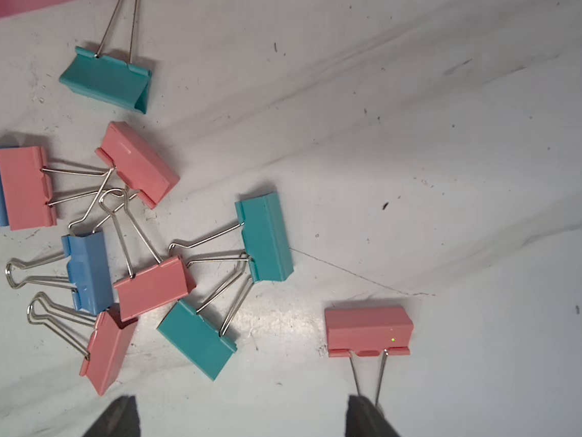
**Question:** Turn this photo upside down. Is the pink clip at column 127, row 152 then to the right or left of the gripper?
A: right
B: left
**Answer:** A: right

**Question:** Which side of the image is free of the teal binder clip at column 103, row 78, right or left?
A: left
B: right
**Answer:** B: right

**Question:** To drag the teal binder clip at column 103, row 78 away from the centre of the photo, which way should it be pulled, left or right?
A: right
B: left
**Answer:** B: left

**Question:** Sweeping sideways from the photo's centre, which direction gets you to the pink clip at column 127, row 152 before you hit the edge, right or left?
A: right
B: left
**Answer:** B: left

